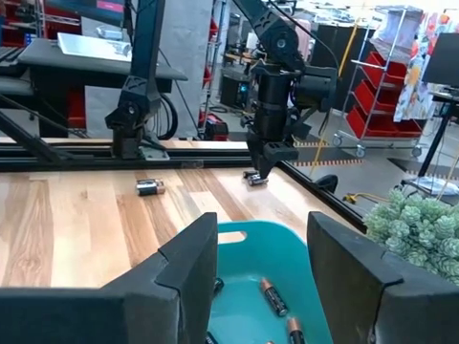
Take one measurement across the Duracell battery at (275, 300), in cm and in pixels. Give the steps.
Actual size ~ 5.2 cm
Edge pixels: (261, 279), (285, 315)
Size in the image = sqrt((285 - 261)**2 + (315 - 279)**2) = 43 px
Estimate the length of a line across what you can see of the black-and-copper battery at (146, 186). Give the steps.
Actual size ~ 4.9 cm
Edge pixels: (136, 188), (163, 185)
Size in the image = sqrt((163 - 136)**2 + (188 - 185)**2) = 27 px
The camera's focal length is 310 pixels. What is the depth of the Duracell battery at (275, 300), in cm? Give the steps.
Depth = focal length * actual size / size in the image = 310 * 5.2 / 43 = 37.5 cm
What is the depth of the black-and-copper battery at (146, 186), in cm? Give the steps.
Depth = focal length * actual size / size in the image = 310 * 4.9 / 27 = 56.3 cm
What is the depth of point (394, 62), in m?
3.541
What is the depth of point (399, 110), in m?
3.600
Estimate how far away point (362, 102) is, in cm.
369.5
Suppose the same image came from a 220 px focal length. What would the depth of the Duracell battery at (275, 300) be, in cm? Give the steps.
Depth = focal length * actual size / size in the image = 220 * 5.2 / 43 = 26.6 cm
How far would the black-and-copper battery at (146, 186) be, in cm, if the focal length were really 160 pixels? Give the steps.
Depth = focal length * actual size / size in the image = 160 * 4.9 / 27 = 29.0 cm
